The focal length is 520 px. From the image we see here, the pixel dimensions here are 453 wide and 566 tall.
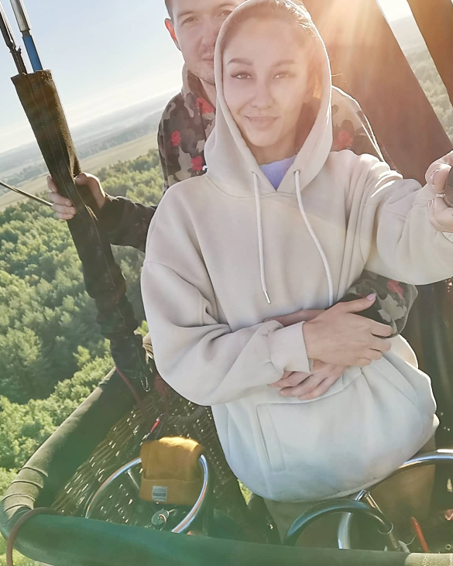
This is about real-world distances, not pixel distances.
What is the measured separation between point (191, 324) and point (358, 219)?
169 mm

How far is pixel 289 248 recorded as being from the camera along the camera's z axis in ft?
1.49

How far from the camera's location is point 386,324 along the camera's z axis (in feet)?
1.46

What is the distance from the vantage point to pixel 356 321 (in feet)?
1.38

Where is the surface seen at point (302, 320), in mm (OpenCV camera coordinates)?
(64, 32, 438)

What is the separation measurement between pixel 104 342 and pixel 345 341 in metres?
0.40

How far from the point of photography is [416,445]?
0.48m

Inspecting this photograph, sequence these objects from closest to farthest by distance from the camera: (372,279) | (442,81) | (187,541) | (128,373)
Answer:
(187,541)
(372,279)
(442,81)
(128,373)

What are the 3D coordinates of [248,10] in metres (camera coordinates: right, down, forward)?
(0.02, -0.21, 0.39)

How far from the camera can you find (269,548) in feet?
1.17

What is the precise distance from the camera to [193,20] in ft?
1.62

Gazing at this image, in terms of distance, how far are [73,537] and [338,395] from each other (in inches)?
9.8

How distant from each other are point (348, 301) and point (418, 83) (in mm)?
288

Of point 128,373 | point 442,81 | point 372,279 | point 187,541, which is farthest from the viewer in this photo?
point 128,373

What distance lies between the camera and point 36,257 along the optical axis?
2.43ft

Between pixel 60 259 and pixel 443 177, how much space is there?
56cm

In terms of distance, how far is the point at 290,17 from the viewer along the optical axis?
397 millimetres

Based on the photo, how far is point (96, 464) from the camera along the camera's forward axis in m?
0.68

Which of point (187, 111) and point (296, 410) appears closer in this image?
point (296, 410)

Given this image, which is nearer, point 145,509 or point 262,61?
point 262,61

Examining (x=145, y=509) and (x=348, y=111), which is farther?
(x=145, y=509)

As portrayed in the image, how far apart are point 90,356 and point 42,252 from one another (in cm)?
16

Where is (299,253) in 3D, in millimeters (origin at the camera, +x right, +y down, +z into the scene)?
(64, -26, 453)
